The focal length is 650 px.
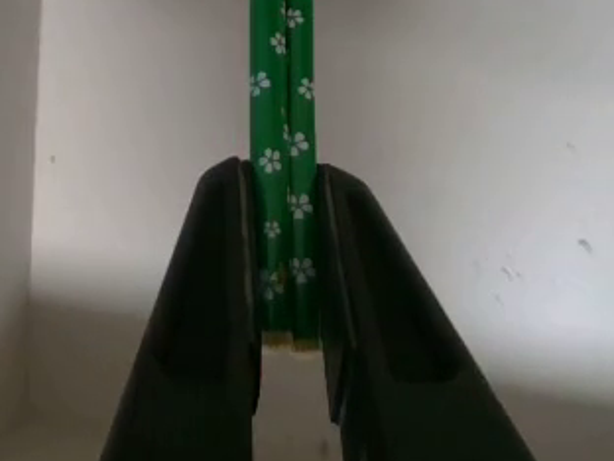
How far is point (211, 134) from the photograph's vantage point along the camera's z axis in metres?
0.22

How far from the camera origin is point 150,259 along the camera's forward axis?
0.23 m

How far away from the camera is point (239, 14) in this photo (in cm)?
20.1

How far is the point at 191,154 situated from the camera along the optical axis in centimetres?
21.9

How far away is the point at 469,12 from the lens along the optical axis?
197 millimetres

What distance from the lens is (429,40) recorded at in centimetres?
20.0

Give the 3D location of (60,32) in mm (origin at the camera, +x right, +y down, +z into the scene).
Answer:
(-83, -67, 207)

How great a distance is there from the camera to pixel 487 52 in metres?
0.20

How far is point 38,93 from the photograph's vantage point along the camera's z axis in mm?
217

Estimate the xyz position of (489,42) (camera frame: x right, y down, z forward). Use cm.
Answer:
(5.5, -5.7, 20.0)

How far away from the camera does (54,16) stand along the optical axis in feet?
0.67
